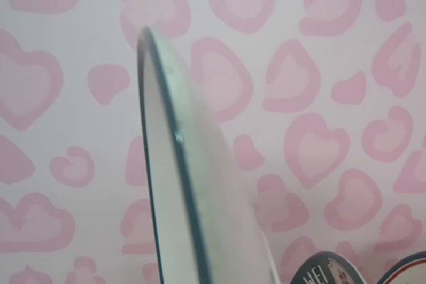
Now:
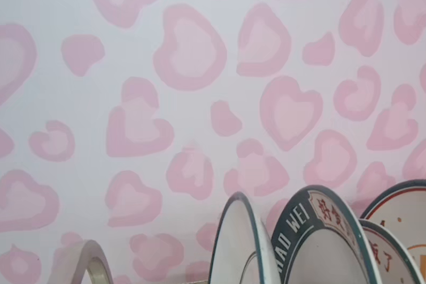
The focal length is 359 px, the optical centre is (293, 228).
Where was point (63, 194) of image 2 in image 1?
[80, 219]
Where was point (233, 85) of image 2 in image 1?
[258, 120]
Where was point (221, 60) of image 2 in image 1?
[247, 95]
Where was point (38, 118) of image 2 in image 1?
[60, 143]
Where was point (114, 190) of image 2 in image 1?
[130, 218]
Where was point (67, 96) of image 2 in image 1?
[90, 123]
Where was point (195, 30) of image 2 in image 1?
[223, 63]
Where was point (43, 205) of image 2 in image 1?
[59, 228]
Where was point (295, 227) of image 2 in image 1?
out of view
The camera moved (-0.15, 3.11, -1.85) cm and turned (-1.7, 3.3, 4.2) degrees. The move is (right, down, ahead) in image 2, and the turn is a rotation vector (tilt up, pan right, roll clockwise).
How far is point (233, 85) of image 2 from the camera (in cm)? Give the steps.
In image 1: (258, 120)
Lens distortion: small, but non-square pixels can throw off triangulation
Depth ≈ 38.1 cm
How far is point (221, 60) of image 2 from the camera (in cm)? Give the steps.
In image 1: (247, 95)
Lens distortion: small, but non-square pixels can throw off triangulation
Depth ≈ 36.8 cm
